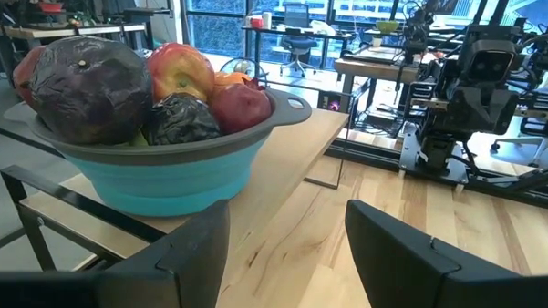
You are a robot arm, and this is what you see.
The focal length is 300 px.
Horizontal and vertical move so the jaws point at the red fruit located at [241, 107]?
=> left 1.2 inches; up 0.7 inches
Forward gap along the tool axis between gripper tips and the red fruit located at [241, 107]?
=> 4.9 inches
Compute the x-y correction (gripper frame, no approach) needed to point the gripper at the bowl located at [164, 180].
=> left 3.1 inches; down 1.0 inches
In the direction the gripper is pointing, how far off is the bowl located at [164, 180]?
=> 3.4 inches
